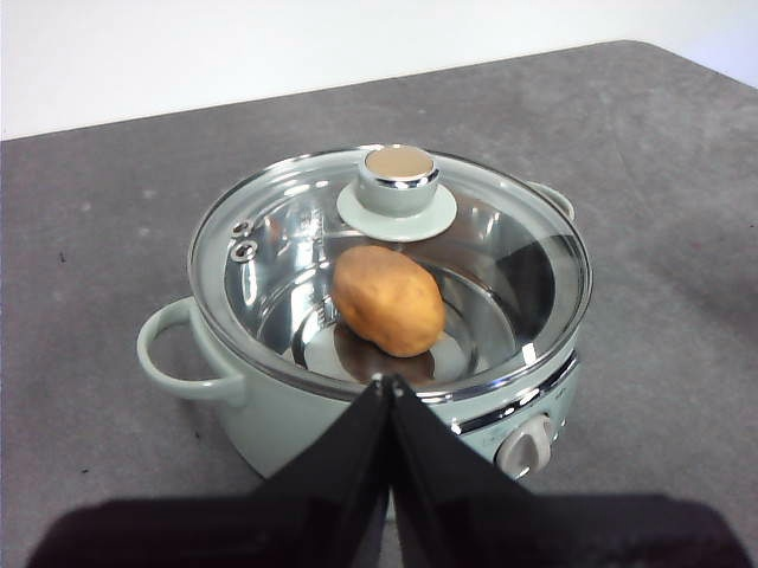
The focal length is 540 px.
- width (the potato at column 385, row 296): 84 millimetres
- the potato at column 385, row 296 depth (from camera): 349 millimetres
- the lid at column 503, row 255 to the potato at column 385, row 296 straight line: 102 millimetres
